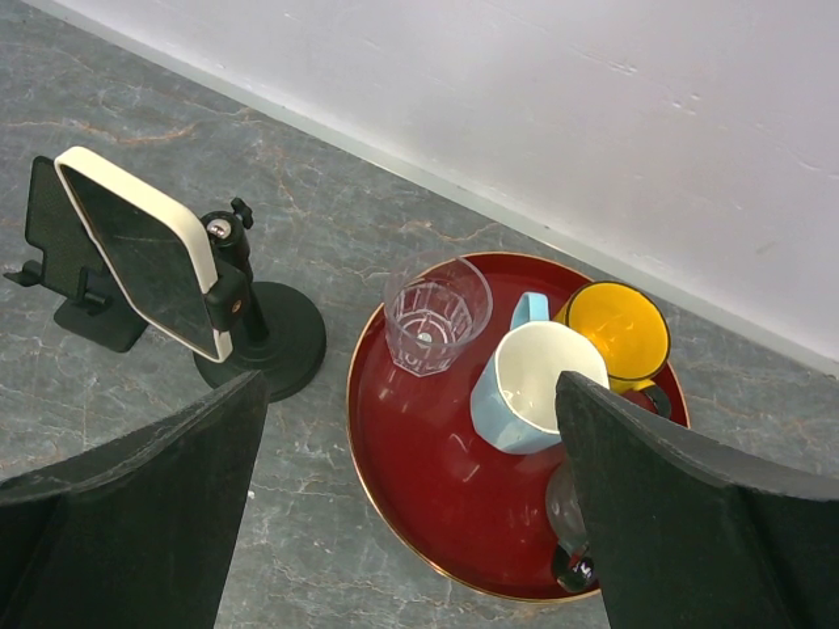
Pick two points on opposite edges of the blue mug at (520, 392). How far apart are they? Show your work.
Real span ≈ 11.1 cm
Edges: (482, 438), (573, 331)
Apparent span = √((573 − 482)² + (438 − 331)²) = 140 px
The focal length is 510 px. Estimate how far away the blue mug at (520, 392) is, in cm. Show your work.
Depth = focal length × real span / apparent span = 510 × 11.1 / 140 = 40.4 cm
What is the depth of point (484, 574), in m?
0.391
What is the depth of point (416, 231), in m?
0.530
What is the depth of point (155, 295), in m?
0.295
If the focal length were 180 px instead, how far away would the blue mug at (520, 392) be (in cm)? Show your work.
Depth = focal length × real span / apparent span = 180 × 11.1 / 140 = 14.3 cm
